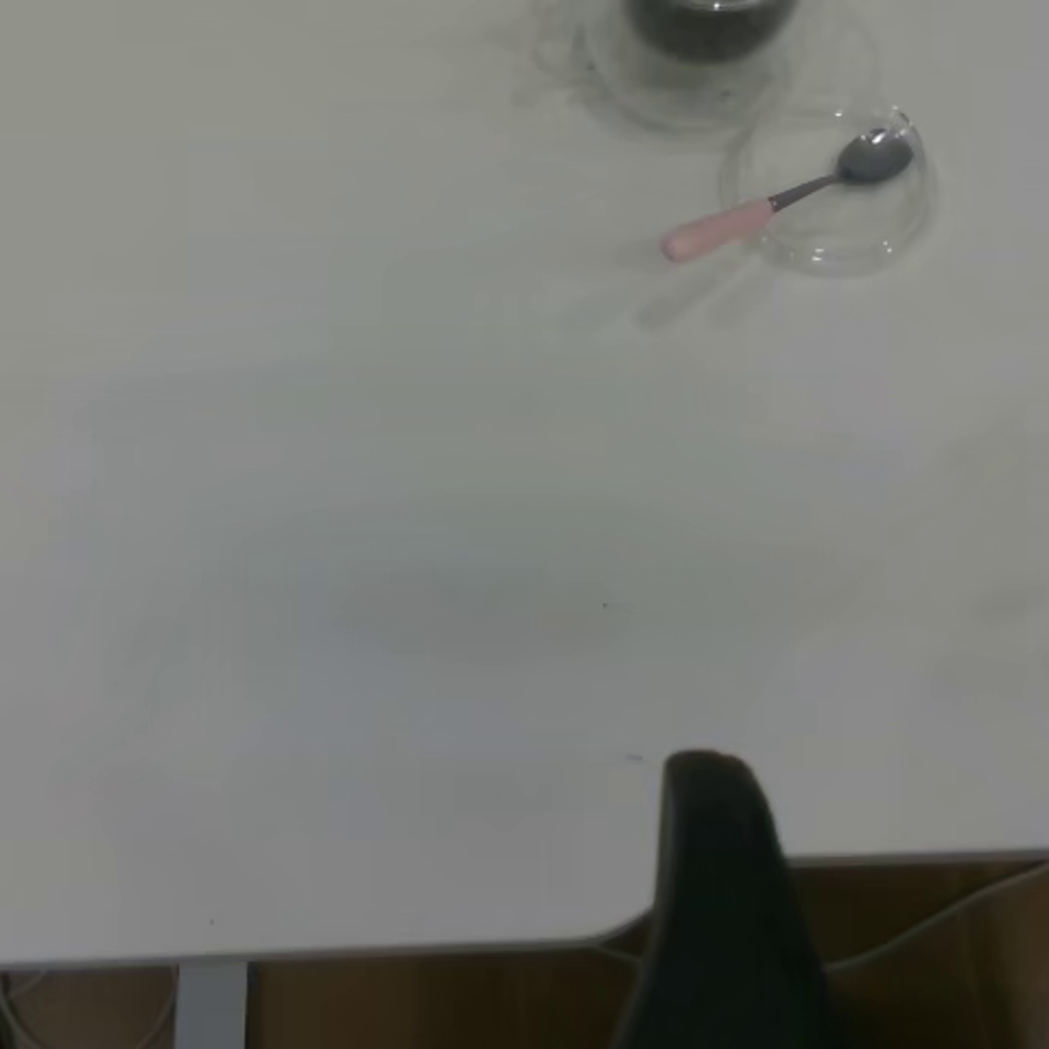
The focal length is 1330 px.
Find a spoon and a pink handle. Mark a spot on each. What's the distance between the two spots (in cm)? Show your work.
Spoon: at (873, 158), depth ≈ 57.2 cm
Pink handle: at (698, 239), depth ≈ 55.4 cm
Gap in the image plane ≈ 8.5 cm
Depth gap = 57.2 - 55.4 = 1.8 cm
Straight-line distance = sqrt(gap in the image plane^2 + depth gap^2) = sqrt(8.5^2 + 1.8^2) = 8.7 cm
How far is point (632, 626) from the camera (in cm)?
49.3
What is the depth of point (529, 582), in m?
0.501
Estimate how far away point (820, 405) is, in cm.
53.1
